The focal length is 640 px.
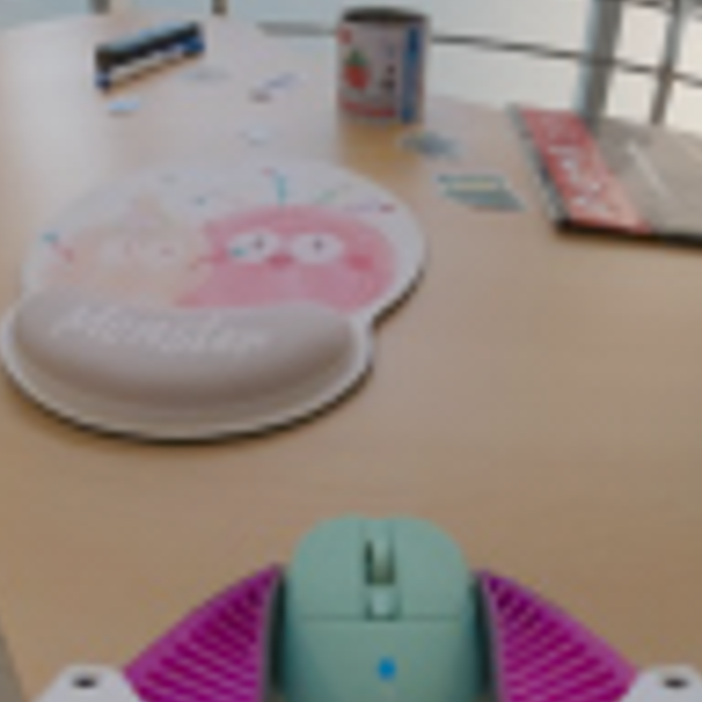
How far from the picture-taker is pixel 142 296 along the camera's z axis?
12.20 inches

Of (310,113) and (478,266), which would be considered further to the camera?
(310,113)

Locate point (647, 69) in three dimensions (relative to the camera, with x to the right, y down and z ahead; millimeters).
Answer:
(852, -816, 1583)

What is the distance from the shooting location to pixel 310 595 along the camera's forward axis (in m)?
0.134

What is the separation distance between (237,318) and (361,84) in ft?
0.901

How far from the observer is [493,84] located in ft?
5.748

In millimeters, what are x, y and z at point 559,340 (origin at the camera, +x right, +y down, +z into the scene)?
(101, -5, 300)

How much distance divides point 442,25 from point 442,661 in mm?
1844

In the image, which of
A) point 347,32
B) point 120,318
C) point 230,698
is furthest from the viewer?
point 347,32

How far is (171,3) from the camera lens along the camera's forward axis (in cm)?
171.4

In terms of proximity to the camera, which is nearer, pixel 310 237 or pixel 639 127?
pixel 310 237

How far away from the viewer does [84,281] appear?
318 mm

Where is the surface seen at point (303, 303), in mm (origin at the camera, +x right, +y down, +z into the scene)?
(-22, -22, 297)

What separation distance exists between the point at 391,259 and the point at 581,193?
157mm

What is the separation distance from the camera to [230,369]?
10.04 inches

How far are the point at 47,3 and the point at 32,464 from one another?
2110 millimetres

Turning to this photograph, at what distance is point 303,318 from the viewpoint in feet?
0.924

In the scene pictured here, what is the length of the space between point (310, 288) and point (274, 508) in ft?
0.406

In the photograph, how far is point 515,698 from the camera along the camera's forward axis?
0.096 m

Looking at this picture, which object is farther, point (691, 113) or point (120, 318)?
point (691, 113)

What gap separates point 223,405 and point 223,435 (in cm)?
1.2

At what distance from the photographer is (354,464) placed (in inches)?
9.58

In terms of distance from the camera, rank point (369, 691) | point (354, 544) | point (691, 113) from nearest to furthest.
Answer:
point (369, 691) < point (354, 544) < point (691, 113)
